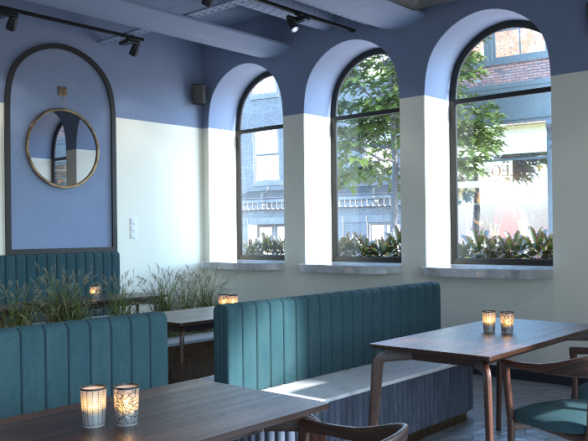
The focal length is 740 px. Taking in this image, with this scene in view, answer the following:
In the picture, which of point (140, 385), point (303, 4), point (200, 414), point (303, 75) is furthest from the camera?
point (303, 75)

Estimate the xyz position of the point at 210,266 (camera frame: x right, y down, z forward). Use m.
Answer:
(-1.00, 0.55, 8.95)

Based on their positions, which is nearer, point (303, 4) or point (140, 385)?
point (140, 385)

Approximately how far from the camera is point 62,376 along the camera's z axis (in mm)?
3301

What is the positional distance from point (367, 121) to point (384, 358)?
4897mm

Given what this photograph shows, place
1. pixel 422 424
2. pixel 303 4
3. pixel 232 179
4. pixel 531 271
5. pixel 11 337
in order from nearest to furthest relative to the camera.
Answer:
pixel 11 337 → pixel 422 424 → pixel 531 271 → pixel 303 4 → pixel 232 179

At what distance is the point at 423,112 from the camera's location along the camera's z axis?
7291 millimetres

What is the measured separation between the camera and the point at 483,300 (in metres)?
6.83

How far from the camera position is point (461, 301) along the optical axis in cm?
699

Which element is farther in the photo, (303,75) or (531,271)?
(303,75)

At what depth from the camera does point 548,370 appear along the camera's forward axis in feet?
11.0

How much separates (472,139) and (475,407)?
2.97 metres

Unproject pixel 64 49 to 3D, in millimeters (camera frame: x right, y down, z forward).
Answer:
(-2461, -1827, 8095)

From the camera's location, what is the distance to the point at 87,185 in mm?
8280

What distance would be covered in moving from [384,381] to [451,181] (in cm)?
369

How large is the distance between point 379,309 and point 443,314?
2264mm

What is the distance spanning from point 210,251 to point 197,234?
0.91 ft

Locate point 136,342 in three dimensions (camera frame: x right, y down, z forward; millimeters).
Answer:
(-756, 585, 3590)

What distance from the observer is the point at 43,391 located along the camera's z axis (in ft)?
10.6

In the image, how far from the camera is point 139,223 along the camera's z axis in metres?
8.78

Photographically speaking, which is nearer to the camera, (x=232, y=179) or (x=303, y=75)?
(x=303, y=75)

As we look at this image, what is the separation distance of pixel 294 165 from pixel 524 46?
280 cm

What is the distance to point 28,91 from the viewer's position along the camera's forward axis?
25.6 ft
